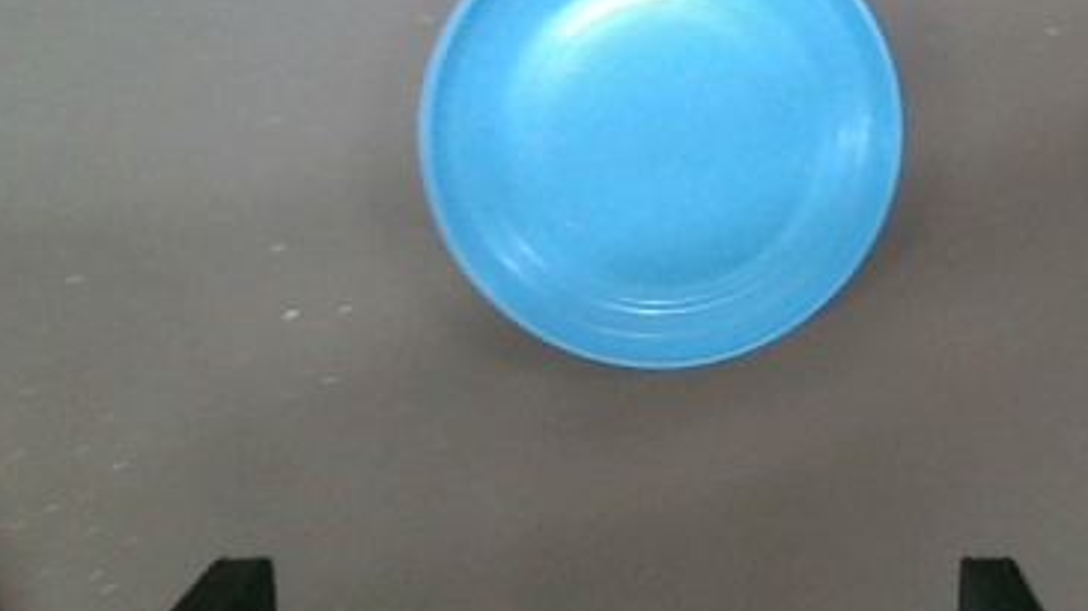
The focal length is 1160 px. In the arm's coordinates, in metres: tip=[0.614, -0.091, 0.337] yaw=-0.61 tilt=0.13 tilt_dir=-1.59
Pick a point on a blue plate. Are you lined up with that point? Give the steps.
Blue plate: pixel (663, 117)
Where the gripper would land: (612, 135)
Gap right in the image ~ 0.022 m
Gap up in the image ~ 0.007 m
Image right, in the arm's axes = (cos(yaw), sin(yaw)) = (cos(-0.61), sin(-0.61)) = (0.820, -0.573)
Image up, in the arm's axes = (-sin(yaw), cos(yaw)) = (0.573, 0.820)
Move = gap right * image right + gap up * image up = 0.022 * (0.820, -0.573) + 0.007 * (0.573, 0.820) = (0.022, -0.007) m
New position = tip + move = (0.614, -0.091) + (0.022, -0.007) = (0.636, -0.098) m
Length of the move = sqrt(0.022**2 + (-0.007)**2) = 0.023 m
Lined up (within 0.02 m)? 0.023 >= 0.02, so no
